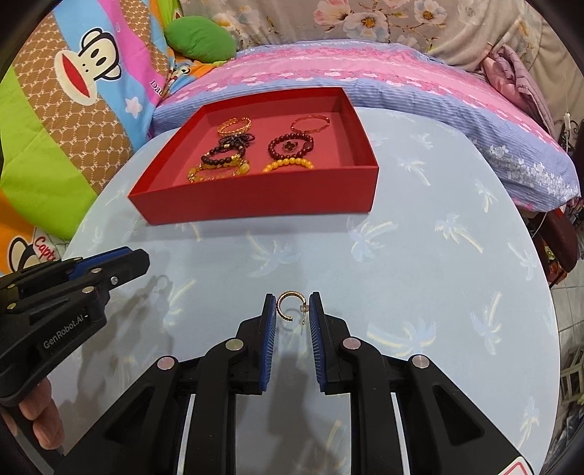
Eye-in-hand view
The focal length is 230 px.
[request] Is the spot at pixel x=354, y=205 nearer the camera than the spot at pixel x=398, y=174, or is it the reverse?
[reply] the spot at pixel x=354, y=205
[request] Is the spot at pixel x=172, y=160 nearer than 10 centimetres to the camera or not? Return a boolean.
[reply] false
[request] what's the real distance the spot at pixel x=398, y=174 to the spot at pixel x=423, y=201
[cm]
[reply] 4.6 centimetres
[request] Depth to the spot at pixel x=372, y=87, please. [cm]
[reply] 33.6 centimetres
